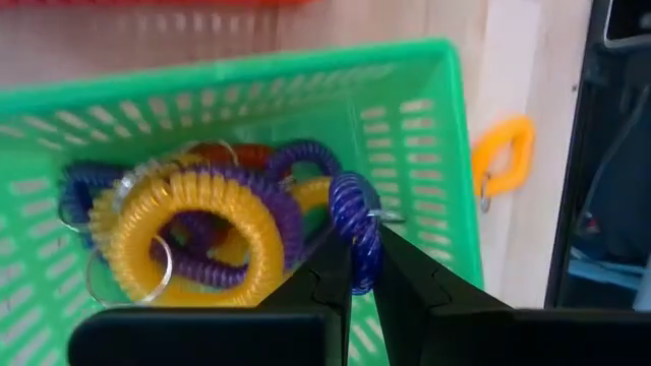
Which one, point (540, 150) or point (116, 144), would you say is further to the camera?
point (540, 150)

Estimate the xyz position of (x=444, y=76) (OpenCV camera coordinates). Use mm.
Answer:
(41, -38, 115)

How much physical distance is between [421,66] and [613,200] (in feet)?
0.715

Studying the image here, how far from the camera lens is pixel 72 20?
4.53 inches

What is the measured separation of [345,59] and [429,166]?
0.186 ft

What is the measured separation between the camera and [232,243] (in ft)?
0.389

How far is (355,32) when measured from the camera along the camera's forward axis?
0.519ft

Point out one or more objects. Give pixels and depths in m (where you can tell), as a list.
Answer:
- purple coil ring (355, 229)
- green basket (427, 133): 0.128 m

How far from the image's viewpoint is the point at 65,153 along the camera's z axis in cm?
11.0

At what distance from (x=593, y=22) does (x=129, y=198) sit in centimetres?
29.5

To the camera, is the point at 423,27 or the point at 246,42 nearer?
the point at 246,42

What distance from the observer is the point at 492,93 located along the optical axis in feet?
0.648

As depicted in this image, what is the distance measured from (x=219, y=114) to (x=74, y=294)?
0.078 metres

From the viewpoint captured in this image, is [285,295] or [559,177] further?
[559,177]

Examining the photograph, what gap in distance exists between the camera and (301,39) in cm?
14.8

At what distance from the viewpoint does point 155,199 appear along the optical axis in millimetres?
91

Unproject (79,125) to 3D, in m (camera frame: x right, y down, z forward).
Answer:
(-0.068, -0.016, 0.090)

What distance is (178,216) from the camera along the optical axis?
10.5cm
